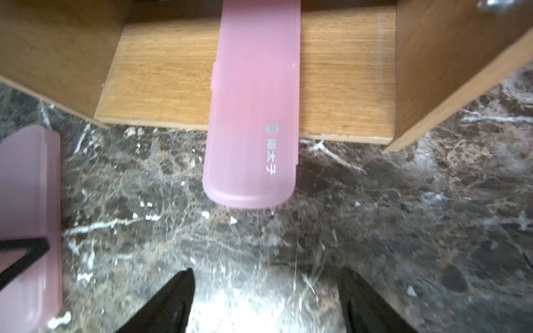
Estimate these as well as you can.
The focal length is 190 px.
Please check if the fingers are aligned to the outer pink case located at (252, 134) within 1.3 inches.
No.
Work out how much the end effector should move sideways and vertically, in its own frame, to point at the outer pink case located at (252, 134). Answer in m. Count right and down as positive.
-0.011, -0.043
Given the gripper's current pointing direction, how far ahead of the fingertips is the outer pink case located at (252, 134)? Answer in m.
0.088
